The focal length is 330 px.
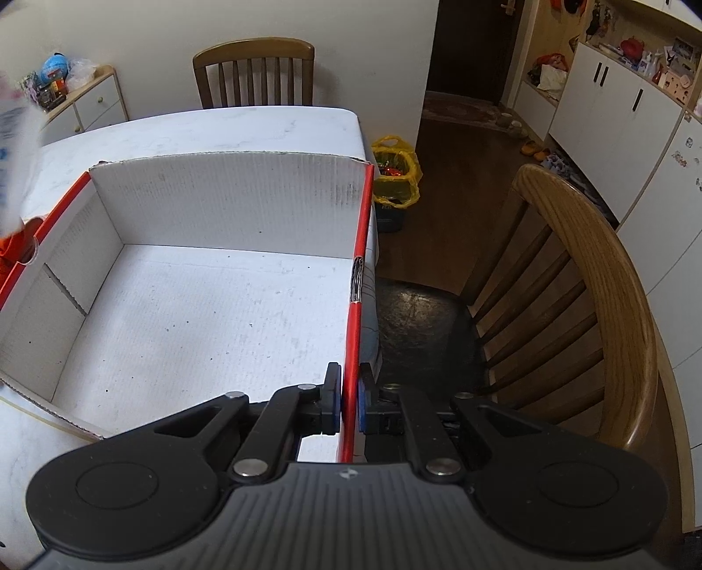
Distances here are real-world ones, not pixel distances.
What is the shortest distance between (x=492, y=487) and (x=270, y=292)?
9.57 inches

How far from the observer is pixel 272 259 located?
286mm

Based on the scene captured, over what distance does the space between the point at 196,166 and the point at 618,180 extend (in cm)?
174.9

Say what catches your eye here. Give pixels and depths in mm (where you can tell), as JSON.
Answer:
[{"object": "box", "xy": [360, 246]}, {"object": "table", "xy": [220, 127], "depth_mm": 433}, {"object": "chair", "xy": [614, 281], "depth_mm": 295}]

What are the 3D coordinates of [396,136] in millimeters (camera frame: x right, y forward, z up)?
(159, 1164, 655)

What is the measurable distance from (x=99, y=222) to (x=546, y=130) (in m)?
2.301

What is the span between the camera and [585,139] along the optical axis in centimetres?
132.0

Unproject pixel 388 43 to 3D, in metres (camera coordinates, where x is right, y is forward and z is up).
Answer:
(0.107, 0.836, 0.861)

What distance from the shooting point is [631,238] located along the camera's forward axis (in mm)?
1049

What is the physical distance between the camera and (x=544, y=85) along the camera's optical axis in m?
1.556

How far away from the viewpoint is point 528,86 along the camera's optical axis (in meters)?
1.710

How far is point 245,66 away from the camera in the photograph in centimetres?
85.6

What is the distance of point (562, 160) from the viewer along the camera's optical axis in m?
1.593

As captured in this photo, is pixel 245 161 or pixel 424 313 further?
pixel 424 313

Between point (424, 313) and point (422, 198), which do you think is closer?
point (424, 313)

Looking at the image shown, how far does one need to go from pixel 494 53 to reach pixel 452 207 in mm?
1474

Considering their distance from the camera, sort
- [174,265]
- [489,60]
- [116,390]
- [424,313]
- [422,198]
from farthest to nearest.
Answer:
[489,60], [422,198], [424,313], [174,265], [116,390]

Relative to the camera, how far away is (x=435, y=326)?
0.622m
